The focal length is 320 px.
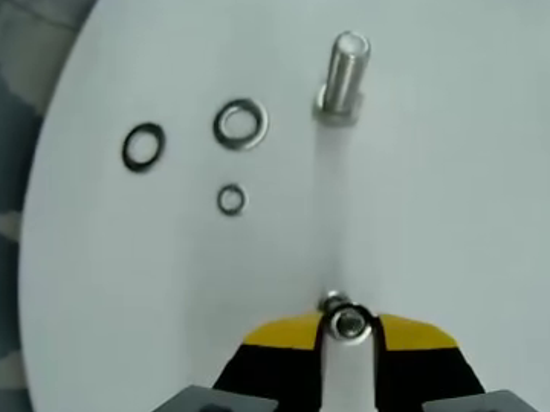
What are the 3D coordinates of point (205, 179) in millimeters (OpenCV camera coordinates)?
(-43, -16, 196)

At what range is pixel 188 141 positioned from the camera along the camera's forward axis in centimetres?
20.3

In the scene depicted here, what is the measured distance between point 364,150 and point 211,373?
0.166m

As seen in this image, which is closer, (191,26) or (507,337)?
(507,337)

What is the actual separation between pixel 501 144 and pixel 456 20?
0.122 metres

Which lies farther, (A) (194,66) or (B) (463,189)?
(A) (194,66)

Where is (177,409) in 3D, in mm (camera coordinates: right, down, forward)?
(-23, 44, 58)

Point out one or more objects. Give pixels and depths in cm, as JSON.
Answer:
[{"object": "small washer", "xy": [347, 322], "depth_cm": 12.7}]

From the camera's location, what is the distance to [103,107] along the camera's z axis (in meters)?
0.214

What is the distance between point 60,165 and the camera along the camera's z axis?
207 millimetres

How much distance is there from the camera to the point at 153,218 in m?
0.193

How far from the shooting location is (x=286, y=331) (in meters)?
0.091

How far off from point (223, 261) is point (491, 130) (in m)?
0.203

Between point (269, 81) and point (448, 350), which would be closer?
point (448, 350)

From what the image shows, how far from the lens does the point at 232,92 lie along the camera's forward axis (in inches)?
8.20

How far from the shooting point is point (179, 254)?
7.39 inches

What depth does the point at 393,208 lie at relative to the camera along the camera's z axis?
0.185m

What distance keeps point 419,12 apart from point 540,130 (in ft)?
0.468
